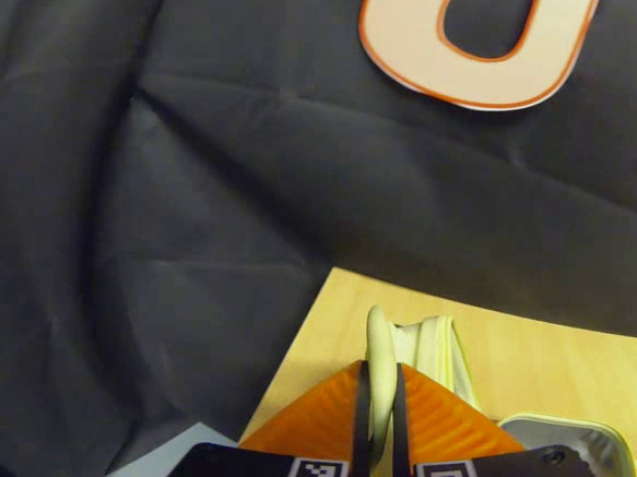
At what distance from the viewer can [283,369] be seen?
464 millimetres

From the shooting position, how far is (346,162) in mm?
521

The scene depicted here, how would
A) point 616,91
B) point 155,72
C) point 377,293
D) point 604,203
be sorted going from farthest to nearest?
point 377,293
point 155,72
point 604,203
point 616,91

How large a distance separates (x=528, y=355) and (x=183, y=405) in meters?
0.826

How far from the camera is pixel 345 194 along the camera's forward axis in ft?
1.831

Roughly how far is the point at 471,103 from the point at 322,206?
304mm

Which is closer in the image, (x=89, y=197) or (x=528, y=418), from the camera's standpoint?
(x=528, y=418)

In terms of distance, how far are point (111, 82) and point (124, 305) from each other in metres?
0.491

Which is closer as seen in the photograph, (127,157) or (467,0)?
(467,0)

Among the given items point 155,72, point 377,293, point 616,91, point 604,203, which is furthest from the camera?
point 377,293

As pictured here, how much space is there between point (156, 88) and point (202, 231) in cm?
31.5

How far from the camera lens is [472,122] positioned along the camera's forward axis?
1.380 ft

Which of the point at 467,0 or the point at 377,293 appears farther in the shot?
the point at 377,293

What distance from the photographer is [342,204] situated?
1.873 ft

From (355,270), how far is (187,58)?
538 millimetres

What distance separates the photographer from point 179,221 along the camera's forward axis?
643 millimetres

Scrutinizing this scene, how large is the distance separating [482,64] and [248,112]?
1.179ft

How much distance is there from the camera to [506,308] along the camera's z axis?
0.595m

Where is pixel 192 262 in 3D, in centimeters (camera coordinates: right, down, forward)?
(-25.7, 5.8, 68.1)

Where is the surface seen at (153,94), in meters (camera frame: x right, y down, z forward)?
(-0.308, -0.277, 0.527)

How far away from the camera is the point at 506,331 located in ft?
1.869

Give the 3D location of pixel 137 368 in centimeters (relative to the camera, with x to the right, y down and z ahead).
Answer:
(-44.0, 34.7, 69.4)

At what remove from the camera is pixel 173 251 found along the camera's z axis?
66.8 cm
